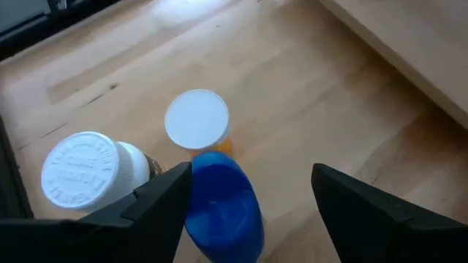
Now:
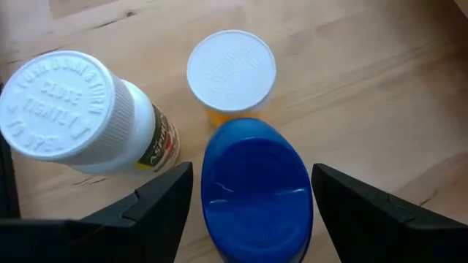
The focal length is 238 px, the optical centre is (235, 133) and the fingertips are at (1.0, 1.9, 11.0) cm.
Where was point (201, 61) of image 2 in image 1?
[173, 117]
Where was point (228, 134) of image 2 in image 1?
[196, 163]
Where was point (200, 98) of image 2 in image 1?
[178, 144]
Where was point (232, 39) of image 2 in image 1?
[194, 97]
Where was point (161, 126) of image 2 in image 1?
[154, 169]
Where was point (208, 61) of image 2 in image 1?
[178, 116]
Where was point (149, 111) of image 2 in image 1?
[143, 159]
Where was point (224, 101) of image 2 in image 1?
[195, 142]
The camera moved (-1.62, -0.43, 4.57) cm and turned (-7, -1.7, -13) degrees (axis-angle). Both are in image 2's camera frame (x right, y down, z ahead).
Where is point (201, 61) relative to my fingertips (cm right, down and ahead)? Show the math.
Match in image 1: (173, 117)
Lens distortion: small
With the camera's turn undone = (173, 117) rotated by (7, 1.7, 13) degrees = (188, 75)
Parallax in y = 75 - 61 = 14 px
Pixels from centre = 75 - 133 = -58 px
Depth = (focal length * move down - pixels from centre * move ahead) / parallax = (238 * (-0.43) - (-58) * 4.57) / 14 = (-102.34 - (-265.06)) / 14 = 162.72 / 14 = 11.6 cm
Right of the camera = (x - centre x) * depth / focal length = (201 - 235) * 11.6 / 238 = -1.7 cm
Down from the camera = (y - centre y) * depth / focal length = (61 - 133) * 11.6 / 238 = -3.5 cm
From the fingertips = (right, down, depth) - fingertips = (-1.7, -3.5, 11.6) - (1.0, 1.9, 11.0) = (-2.7, -5.4, 0.6) cm
Is that point where the fingertips would close? no
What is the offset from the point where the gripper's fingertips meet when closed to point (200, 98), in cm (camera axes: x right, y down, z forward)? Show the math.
Match in image 1: (178, 144)
Lens distortion: small, but the point shifts too little to triangulate reliably
Estimated depth: about 11.6 cm
Right of the camera = (x - centre x) * depth / focal length = (200 - 235) * 11.6 / 238 = -1.7 cm
Down from the camera = (y - centre y) * depth / focal length = (98 - 133) * 11.6 / 238 = -1.7 cm
From the fingertips = (right, down, depth) - fingertips = (-1.7, -1.7, 11.6) - (1.0, 1.9, 11.0) = (-2.7, -3.6, 0.6) cm
Is that point where the fingertips would close? no
